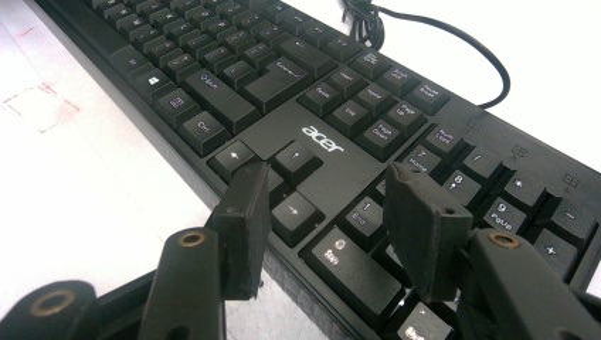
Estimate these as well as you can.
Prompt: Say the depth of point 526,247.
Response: 6.4 centimetres

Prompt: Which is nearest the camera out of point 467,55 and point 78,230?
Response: point 78,230

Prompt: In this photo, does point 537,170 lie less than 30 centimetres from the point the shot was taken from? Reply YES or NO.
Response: YES

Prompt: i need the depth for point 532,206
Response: 12.3 centimetres

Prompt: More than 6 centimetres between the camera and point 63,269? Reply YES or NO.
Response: YES

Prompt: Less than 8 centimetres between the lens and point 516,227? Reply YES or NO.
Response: NO

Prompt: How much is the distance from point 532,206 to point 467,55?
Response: 13.9 centimetres

